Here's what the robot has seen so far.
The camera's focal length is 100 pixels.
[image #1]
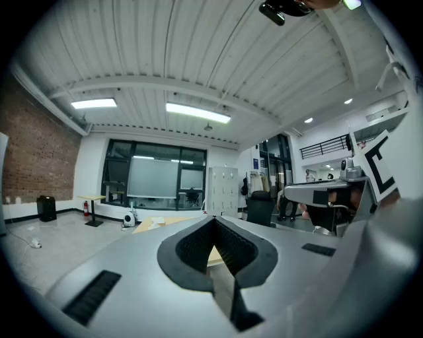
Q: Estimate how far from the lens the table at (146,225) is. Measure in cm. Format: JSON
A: {"result_cm": 91}
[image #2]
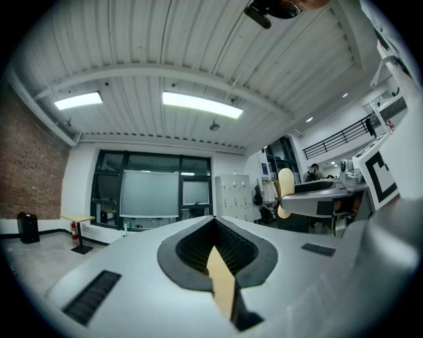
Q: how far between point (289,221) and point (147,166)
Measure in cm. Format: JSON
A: {"result_cm": 342}
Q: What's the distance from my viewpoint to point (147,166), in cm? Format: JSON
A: {"result_cm": 263}
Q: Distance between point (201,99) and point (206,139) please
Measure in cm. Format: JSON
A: {"result_cm": 164}
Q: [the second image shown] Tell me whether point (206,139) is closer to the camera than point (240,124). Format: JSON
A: {"result": false}
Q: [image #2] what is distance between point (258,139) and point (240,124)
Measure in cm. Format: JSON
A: {"result_cm": 106}
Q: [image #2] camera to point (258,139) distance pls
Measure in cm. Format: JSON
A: {"result_cm": 306}
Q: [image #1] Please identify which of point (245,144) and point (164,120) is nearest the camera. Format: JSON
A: {"result": "point (164,120)"}
